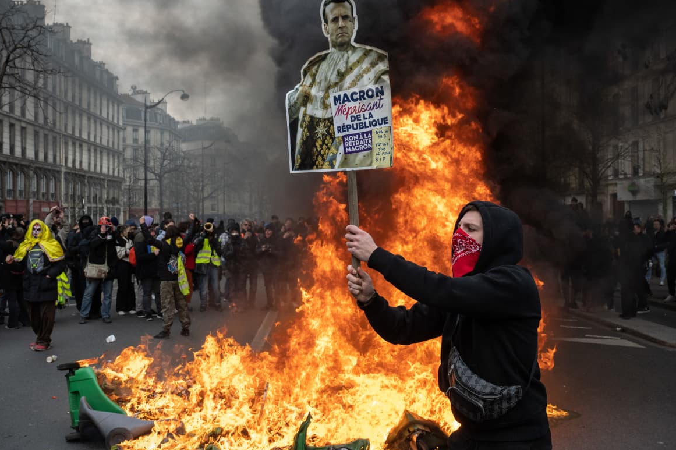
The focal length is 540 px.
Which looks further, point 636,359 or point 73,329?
point 73,329

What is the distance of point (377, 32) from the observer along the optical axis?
22.7ft

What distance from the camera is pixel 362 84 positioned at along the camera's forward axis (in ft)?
12.1

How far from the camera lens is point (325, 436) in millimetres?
4141

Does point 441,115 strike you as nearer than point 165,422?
No

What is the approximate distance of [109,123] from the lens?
63597 mm

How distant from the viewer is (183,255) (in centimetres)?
942

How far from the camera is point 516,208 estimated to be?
770 centimetres

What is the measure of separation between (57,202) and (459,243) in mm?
52949

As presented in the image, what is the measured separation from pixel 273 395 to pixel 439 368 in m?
2.65

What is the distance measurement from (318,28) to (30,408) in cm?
564

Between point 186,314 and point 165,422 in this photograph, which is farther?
point 186,314

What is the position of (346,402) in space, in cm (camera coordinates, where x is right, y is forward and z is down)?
(7, 452, 147)

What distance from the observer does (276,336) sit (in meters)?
8.65

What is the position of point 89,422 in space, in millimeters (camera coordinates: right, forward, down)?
(-2105, 4620, 1671)

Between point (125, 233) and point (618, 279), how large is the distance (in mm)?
10507

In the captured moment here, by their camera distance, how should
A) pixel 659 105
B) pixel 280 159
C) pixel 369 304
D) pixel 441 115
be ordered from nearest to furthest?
1. pixel 369 304
2. pixel 441 115
3. pixel 659 105
4. pixel 280 159

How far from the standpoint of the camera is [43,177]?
4659cm

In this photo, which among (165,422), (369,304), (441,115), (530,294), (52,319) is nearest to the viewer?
(530,294)

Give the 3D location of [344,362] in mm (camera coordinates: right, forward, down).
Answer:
(67, 5211, 1321)

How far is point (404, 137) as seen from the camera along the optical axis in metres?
6.50

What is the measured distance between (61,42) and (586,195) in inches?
1997

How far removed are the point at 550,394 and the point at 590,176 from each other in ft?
44.1
